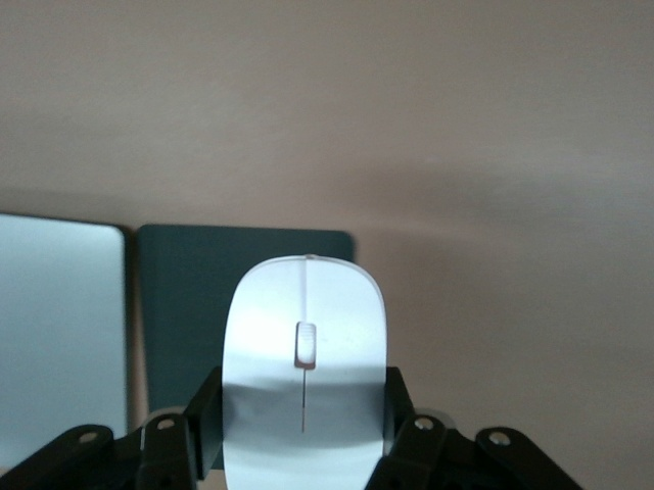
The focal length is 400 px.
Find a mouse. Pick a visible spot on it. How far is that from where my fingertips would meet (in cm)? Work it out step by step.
Where the fingertips would meet: pixel (305, 399), depth ~ 16.4 cm
Mouse: pixel (305, 349), depth ~ 13.3 cm
Ahead = object depth - fingertip depth = 13.3 - 16.4 = -3.1 cm
Right of the fingertips ~ 0.2 cm
Down from the fingertips ~ -2.9 cm
Straight-line distance = sqrt(ahead**2 + right**2 + down**2) = sqrt((-3.1)**2 + 0.2**2 + (-2.9)**2) = 4.2 cm
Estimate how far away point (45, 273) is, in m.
0.282
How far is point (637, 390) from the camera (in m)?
0.311
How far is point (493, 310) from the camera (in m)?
0.298
